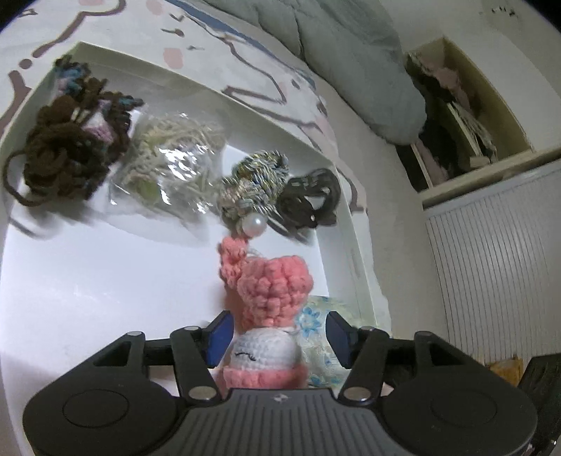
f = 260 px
(1) Set the gripper width for the pearl at (254, 223): how wide is it, in mm?
Solution: 20
(2) How far from the camera would you say the pearl at (254, 223) is, in mm?
Solution: 199
